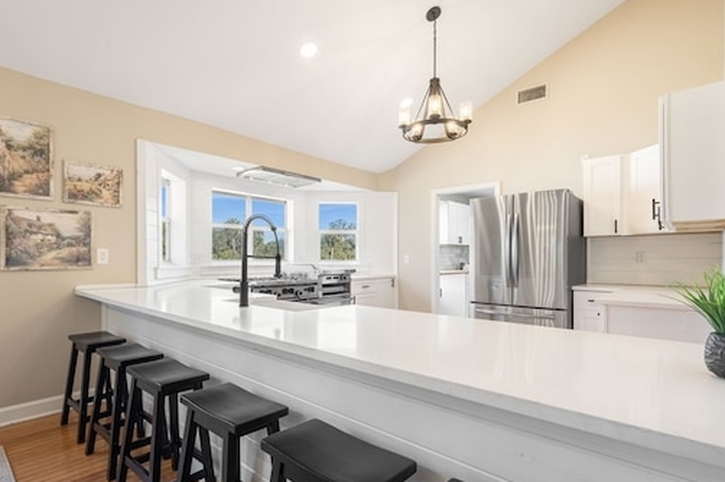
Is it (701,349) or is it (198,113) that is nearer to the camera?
(701,349)

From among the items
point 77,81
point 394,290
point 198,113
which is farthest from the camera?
point 394,290

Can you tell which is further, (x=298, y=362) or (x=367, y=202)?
(x=367, y=202)

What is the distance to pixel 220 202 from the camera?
4.70 metres

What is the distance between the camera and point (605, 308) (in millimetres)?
3095

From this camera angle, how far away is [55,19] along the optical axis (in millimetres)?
2464

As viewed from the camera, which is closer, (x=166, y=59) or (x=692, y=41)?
(x=166, y=59)

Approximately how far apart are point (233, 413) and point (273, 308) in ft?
2.75

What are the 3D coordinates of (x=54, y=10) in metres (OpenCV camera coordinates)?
(-1.94, -1.44, 2.41)

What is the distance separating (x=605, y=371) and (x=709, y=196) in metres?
2.03

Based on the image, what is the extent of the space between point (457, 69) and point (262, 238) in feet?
10.1

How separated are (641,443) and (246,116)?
12.9 ft

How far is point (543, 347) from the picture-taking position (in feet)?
3.98

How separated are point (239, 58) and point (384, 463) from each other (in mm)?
3233

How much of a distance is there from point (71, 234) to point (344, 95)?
9.25 feet

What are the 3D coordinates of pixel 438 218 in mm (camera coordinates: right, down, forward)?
(1034, -294, 5439)

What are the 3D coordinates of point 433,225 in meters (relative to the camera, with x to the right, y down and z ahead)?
(0.97, -0.19, 5.39)

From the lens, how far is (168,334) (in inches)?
92.0

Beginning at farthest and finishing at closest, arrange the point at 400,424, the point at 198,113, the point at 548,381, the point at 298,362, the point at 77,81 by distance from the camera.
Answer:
the point at 198,113 > the point at 77,81 > the point at 298,362 > the point at 400,424 > the point at 548,381

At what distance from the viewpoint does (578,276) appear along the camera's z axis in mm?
3915

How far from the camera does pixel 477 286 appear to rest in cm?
425

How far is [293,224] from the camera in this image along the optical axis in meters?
5.64

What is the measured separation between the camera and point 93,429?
221cm
